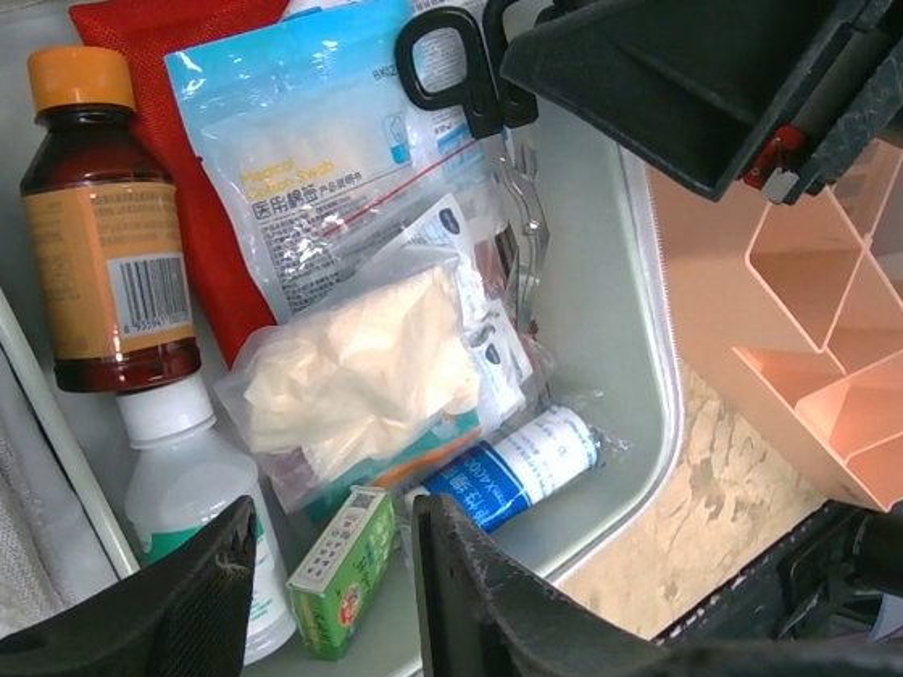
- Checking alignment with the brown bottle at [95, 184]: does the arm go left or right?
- Left
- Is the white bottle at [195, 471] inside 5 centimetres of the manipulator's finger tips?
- Nope
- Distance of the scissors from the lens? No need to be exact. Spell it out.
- Twenty-six centimetres
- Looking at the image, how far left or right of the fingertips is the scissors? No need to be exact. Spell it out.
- Five centimetres to the right
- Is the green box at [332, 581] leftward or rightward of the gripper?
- Left
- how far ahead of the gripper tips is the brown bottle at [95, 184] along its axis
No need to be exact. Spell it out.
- Nine centimetres
